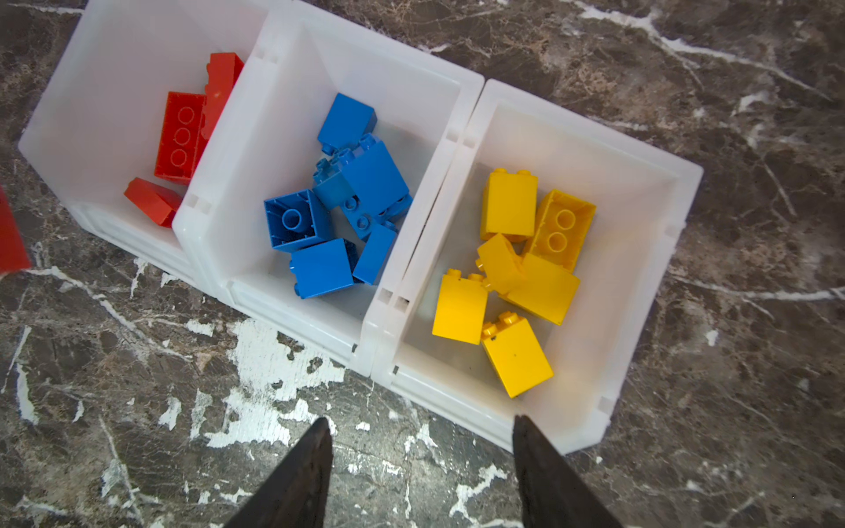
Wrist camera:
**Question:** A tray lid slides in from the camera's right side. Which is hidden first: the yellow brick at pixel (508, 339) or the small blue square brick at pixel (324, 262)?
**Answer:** the yellow brick

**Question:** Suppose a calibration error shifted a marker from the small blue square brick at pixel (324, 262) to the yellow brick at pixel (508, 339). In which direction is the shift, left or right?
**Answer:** right

